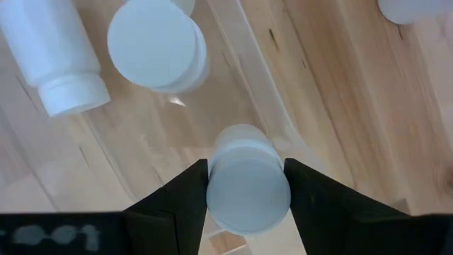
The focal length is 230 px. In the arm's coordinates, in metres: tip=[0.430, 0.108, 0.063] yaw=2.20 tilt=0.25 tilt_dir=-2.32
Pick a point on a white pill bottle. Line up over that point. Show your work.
White pill bottle: pixel (247, 185)
Where the gripper would land: (249, 169)
Error right in the picture ≈ -0.002 m
Error up in the picture ≈ -0.001 m
Picture right, in the arm's axes = (cos(yaw), sin(yaw)) = (cos(2.20), sin(2.20)) = (-0.589, 0.808)
Picture up, in the arm's axes = (-sin(yaw), cos(yaw)) = (-0.808, -0.589)
Move = error right · picture right + error up · picture up = -0.002 · (-0.589, 0.808) + (-0.001) · (-0.808, -0.589) = (0.002, -0.001) m
Goal = tip + move = (0.430, 0.108) + (0.002, -0.001) = (0.432, 0.107) m
Distance to move = √(0.002² + (-0.001)²) = 0.002 m
Lined up before moving (within 0.02 m)? 0.002 < 0.02, so yes
